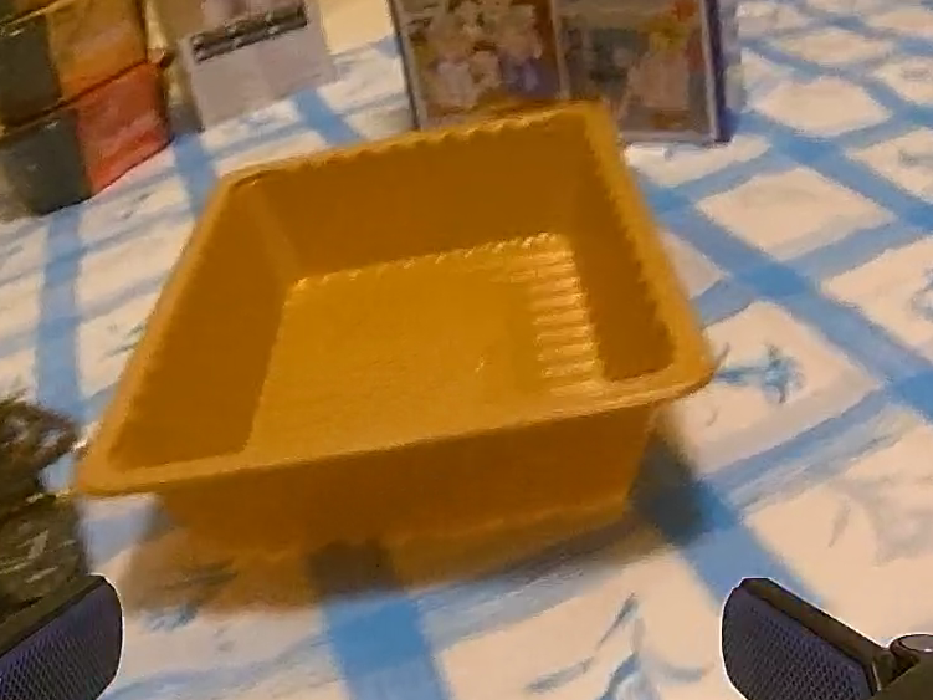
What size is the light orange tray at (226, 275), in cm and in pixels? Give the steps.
True span ≈ 21.6 cm
Opposite edges: (105, 411), (688, 290)
Span in pixels = √((688 − 105)² + (411 − 290)²) = 595 px
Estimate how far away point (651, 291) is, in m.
0.32
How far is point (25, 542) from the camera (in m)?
0.35
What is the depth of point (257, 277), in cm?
48.1
